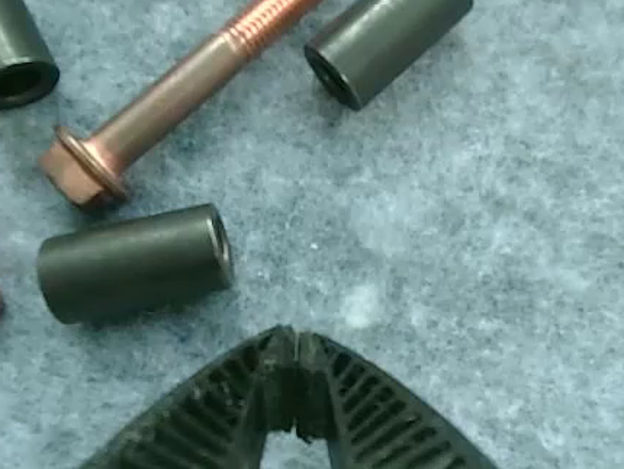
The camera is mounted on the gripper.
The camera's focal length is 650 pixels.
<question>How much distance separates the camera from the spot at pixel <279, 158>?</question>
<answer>That's 142 mm.</answer>
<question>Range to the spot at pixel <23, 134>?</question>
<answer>Maybe 145 mm.</answer>
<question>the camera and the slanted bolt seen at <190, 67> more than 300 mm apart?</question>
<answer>No.</answer>
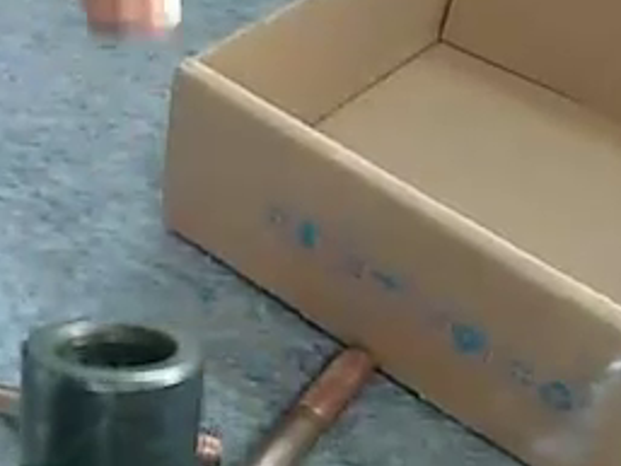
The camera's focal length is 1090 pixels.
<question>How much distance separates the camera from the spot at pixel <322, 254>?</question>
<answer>That's 260 mm.</answer>
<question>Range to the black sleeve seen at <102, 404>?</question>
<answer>Maybe 102 mm.</answer>
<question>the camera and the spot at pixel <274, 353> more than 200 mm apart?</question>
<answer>Yes.</answer>
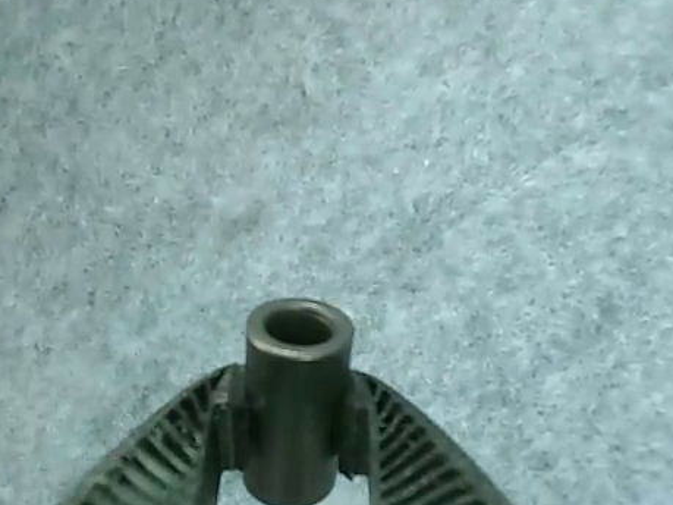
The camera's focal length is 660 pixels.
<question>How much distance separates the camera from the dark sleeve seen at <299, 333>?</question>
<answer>That's 120 mm.</answer>
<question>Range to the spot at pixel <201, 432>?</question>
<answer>Maybe 104 mm.</answer>
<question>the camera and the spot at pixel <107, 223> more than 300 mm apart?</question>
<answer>No.</answer>
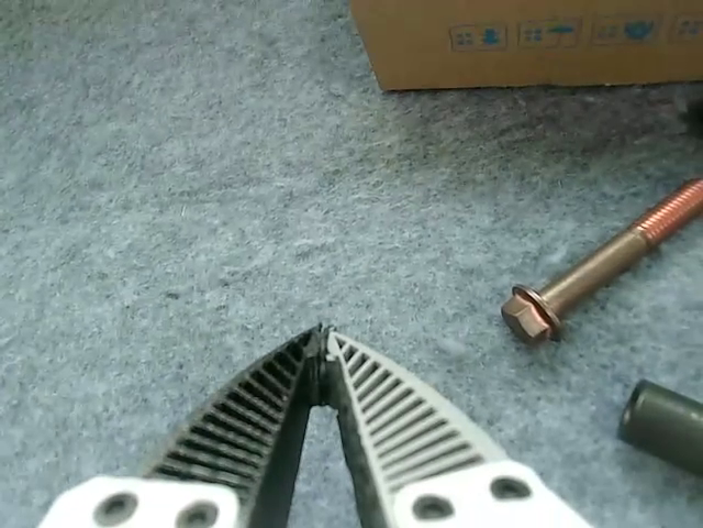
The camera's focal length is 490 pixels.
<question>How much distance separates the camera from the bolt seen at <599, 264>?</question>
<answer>That's 149 mm.</answer>
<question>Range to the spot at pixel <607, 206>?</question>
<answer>Maybe 164 mm.</answer>
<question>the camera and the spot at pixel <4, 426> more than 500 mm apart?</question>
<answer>No.</answer>
